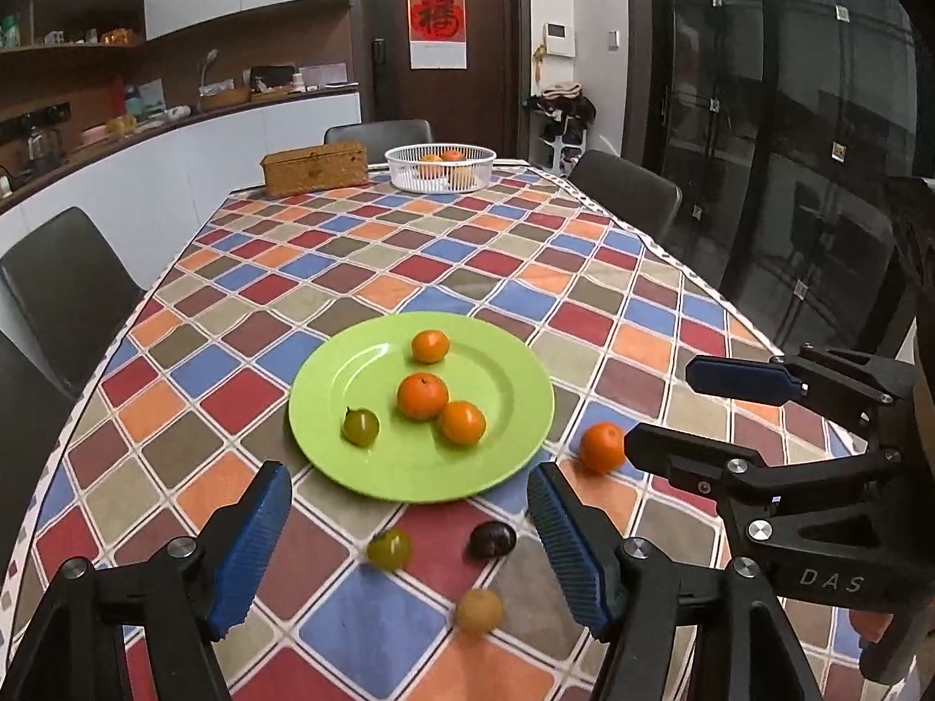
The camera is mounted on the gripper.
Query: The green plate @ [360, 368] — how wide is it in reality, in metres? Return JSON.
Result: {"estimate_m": 0.215}
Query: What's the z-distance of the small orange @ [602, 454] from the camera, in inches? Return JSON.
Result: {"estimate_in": 10.5}
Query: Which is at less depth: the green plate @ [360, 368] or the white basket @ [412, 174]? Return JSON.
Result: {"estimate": "green plate"}
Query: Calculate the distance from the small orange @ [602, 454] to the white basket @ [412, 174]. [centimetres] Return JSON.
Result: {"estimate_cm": 74.1}
